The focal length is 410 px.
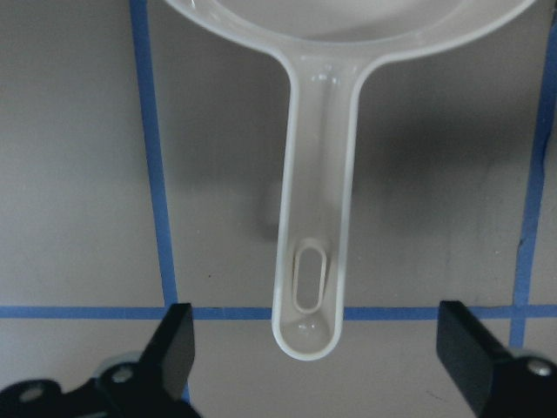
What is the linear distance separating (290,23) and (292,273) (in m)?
0.14

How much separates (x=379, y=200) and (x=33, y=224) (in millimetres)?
229

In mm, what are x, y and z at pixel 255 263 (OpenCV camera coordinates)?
(-20, 37, 272)

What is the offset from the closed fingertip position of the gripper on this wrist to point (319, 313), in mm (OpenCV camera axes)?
(5, 12, 36)

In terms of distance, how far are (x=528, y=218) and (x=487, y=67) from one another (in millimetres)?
97

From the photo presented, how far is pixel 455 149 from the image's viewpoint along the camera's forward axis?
0.25 m

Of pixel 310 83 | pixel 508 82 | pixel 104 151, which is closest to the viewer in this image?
pixel 310 83

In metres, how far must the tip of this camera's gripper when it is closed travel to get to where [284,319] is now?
0.03

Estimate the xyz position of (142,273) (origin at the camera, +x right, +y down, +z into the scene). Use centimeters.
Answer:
(-9.8, 4.5, 27.9)

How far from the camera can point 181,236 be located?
27.0 cm

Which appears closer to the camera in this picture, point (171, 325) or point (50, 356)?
point (171, 325)

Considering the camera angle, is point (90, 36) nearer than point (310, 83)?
No

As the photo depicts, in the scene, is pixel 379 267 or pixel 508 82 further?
pixel 379 267

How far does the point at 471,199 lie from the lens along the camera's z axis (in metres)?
0.25

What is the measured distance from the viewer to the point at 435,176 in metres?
0.25

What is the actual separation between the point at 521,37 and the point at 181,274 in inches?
9.97

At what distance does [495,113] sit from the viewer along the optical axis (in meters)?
0.24

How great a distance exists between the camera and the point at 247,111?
9.70 inches

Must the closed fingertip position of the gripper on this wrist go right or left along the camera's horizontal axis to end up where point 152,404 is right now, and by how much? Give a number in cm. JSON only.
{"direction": "left", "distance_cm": 3.8}

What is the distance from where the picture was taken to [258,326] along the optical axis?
0.28m

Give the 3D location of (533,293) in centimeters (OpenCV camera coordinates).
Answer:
(16.5, 5.7, 26.9)

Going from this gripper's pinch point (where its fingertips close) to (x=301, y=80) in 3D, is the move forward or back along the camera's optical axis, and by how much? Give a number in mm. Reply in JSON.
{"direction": "forward", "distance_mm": 45}

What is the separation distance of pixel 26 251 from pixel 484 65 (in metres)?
0.32

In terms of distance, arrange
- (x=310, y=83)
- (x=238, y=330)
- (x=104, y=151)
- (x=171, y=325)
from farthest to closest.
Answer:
(x=238, y=330), (x=104, y=151), (x=310, y=83), (x=171, y=325)

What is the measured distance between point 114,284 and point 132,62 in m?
0.15

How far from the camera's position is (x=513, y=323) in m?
0.28

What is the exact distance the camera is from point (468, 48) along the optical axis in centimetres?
23.1
